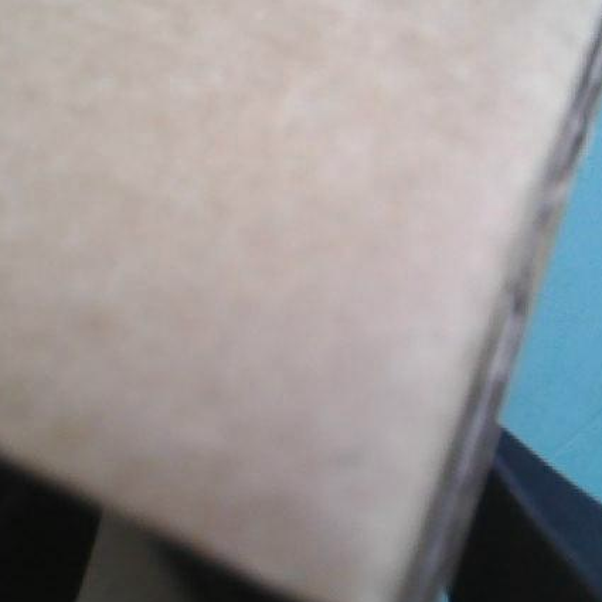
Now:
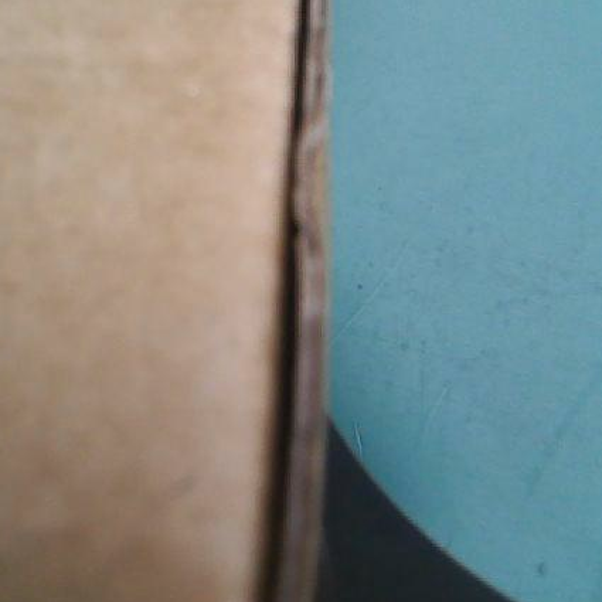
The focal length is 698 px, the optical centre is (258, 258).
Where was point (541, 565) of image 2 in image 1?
out of view
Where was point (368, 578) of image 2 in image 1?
on the gripper
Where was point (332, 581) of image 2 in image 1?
on the gripper
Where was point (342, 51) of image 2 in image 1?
[601, 149]
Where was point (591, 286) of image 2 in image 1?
out of view
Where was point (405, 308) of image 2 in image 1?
out of view
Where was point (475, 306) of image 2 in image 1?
out of view
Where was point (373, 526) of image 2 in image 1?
on the gripper
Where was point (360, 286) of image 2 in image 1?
out of view
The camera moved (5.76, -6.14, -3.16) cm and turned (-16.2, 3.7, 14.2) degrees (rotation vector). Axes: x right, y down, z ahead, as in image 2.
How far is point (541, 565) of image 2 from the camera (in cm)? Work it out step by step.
Match in image 1: out of view, so can't triangulate
Depth ≈ 24.4 cm
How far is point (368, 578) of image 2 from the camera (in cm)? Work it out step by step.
Match in image 1: it moves with the camera, so can't triangulate
Depth ≈ 6.8 cm
